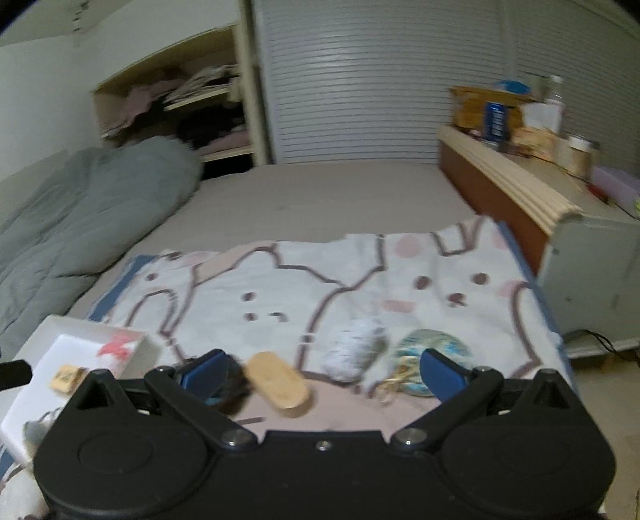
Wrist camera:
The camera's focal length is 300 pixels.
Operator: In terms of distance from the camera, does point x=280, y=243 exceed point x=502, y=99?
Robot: No
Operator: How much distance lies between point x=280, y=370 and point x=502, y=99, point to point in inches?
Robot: 35.1
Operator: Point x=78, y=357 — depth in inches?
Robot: 14.3
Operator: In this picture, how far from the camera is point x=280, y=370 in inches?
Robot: 12.1
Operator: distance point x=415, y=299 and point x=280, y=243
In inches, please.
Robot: 10.8
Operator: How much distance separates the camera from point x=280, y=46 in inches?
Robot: 31.8
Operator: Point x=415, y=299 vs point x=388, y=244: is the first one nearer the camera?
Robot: Yes
